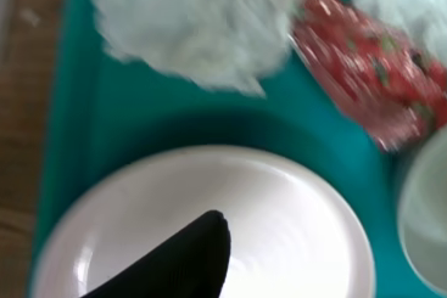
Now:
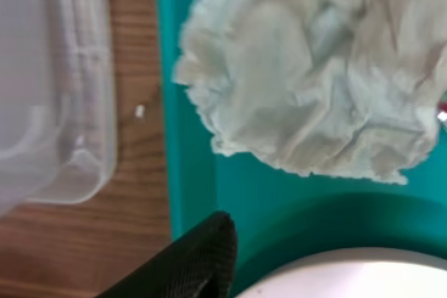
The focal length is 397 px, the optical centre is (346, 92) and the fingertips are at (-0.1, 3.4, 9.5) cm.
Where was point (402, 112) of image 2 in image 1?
[266, 26]
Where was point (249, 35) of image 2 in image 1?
out of view
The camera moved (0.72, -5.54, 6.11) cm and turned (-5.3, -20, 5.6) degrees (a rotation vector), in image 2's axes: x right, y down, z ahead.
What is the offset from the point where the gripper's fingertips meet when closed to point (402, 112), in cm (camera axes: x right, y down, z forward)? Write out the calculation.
Same point in image 1: (266, 26)
Lens distortion: small
Without the rotation = (266, 26) rotated by (5.3, 20, -5.6) degrees = (398, -10)
Parallax in y = -10 - 112 = -122 px
Pixels from centre = -10 - 92 = -102 px
Depth = (focal length × move down - pixels from centre × move ahead) / parallax = (397 × (-5.54) - (-102) × 6.11) / (-122) = (-2199.38 - (-623.22)) / (-122) = -1576.16 / (-122) = 12.9 cm
Right of the camera = (x - centre x) × depth / focal length = (402 - 346) × 12.9 / 397 = 1.8 cm
Down from the camera = (y - centre y) × depth / focal length = (112 - 92) × 12.9 / 397 = 0.6 cm
Offset = (right, down, depth) - fingertips = (1.8, 0.6, 12.9) - (-0.1, 3.4, 9.5) = (1.9, -2.8, 3.4) cm
Would closing now pinch that exact spot? no
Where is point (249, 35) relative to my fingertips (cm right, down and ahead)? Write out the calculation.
Same point in image 1: out of view, so can't triangulate
Estimated depth ≈ 14.3 cm
Right of the camera = (x - centre x) × depth / focal length = (249 - 346) × 14.3 / 397 = -3.5 cm
Down from the camera = (y - centre y) × depth / focal length = (35 - 92) × 14.3 / 397 = -2.1 cm
Offset = (right, down, depth) - fingertips = (-3.5, -2.1, 14.3) - (-0.1, 3.4, 9.5) = (-3.4, -5.5, 4.8) cm
Would closing now pinch that exact spot? no
